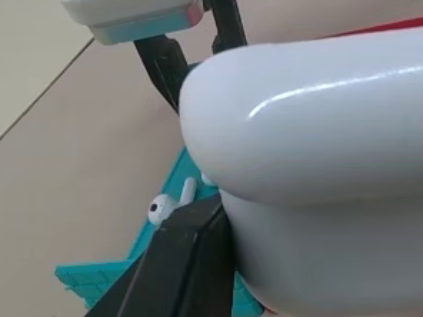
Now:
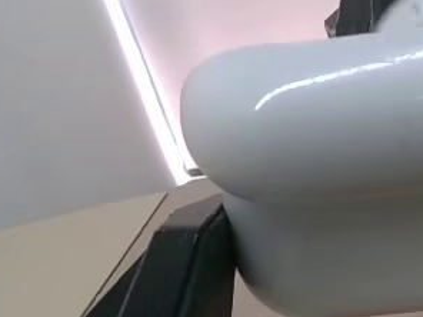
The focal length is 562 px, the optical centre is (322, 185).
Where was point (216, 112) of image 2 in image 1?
moved
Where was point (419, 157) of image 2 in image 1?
moved
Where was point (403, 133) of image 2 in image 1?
moved
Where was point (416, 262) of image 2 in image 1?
moved
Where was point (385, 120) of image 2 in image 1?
moved
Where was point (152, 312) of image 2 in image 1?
on the gripper
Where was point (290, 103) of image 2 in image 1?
moved
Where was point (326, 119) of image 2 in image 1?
moved
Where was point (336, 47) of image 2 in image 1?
on the gripper
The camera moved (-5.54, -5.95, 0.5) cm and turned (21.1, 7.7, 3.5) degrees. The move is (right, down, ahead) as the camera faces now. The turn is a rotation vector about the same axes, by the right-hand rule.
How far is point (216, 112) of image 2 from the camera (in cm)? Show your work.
In image 1: it moved, so can't triangulate
Estimated depth ~ 7.0 cm
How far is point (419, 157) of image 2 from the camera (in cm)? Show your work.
In image 1: it moved, so can't triangulate
Estimated depth ~ 7.0 cm
